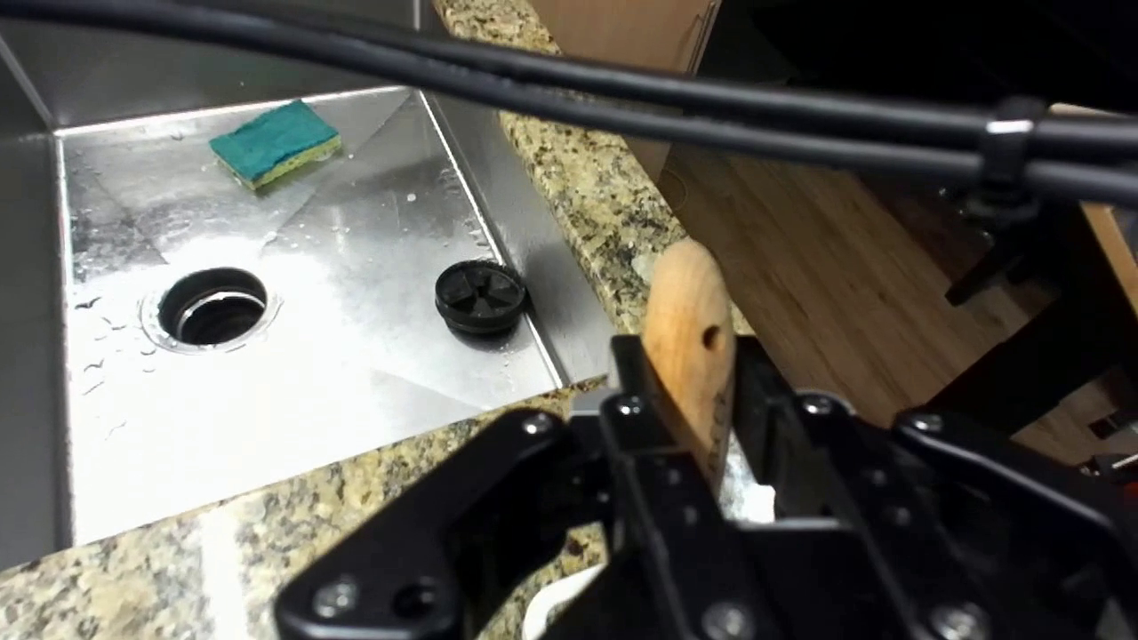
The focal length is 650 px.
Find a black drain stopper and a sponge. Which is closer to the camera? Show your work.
Black drain stopper: at (480, 290), depth: about 62.0 cm
Sponge: at (286, 139), depth: about 69.4 cm
Compare the depths: 62.0 < 69.4
Answer: black drain stopper
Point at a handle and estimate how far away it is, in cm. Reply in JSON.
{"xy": [689, 334], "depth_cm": 15.5}
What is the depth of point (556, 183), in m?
0.53
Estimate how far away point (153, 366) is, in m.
0.55
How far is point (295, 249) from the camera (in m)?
0.65
